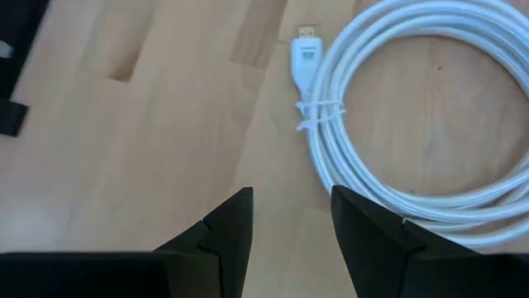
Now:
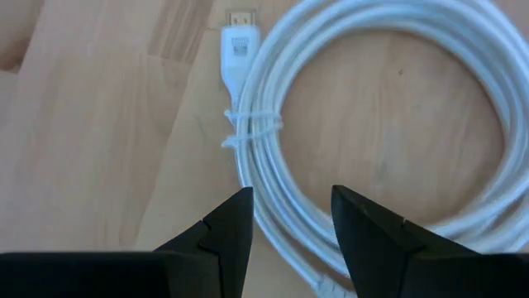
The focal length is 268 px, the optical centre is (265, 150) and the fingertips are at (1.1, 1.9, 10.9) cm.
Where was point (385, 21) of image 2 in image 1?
[425, 27]
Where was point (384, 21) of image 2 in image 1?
[425, 28]
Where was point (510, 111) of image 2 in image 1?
out of view
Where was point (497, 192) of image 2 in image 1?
out of view
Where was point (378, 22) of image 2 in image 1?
[420, 29]
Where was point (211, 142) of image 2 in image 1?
[284, 129]
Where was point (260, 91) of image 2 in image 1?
[327, 84]
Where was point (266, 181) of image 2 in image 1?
[335, 157]
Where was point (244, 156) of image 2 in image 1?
[315, 137]
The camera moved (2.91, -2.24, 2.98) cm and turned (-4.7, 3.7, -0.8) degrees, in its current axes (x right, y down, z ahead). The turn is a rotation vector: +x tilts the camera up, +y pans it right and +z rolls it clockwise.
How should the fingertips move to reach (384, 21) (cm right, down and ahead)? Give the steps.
Match in image 1: (425, 28)
Lens distortion: small
Without the rotation = (425, 28) rotated by (4.7, -3.7, 0.8) degrees = (410, 8)
Disparity in x = 410 - 384 = 26 px
Pixels from centre = 410 - 265 = 145 px
Depth = (focal length * move right - pixels from centre * move ahead) / disparity = (268 * 2.91 - 145 * 2.98) / 26 = (779.88 - 432.1) / 26 = 347.78 / 26 = 13.4 cm
Right of the camera = (x - centre x) * depth / focal length = (384 - 265) * 13.4 / 268 = 6.0 cm
Down from the camera = (y - centre y) * depth / focal length = (21 - 150) * 13.4 / 268 = -6.5 cm
From the fingertips = (right, down, depth) - fingertips = (6.0, -6.5, 13.4) - (1.1, 1.9, 10.9) = (4.9, -8.4, 2.5) cm
Would closing now pinch that exact spot? no
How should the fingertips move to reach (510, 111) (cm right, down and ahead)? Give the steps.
Match in image 1: out of view, so can't triangulate
Estimated depth ≈ 11.8 cm
Right of the camera = (x - centre x) * depth / focal length = (510 - 265) * 11.8 / 268 = 10.8 cm
Down from the camera = (y - centre y) * depth / focal length = (111 - 150) * 11.8 / 268 = -1.7 cm
From the fingertips = (right, down, depth) - fingertips = (10.8, -1.7, 11.8) - (1.1, 1.9, 10.9) = (9.7, -3.6, 0.9) cm
Would closing now pinch that exact spot? no
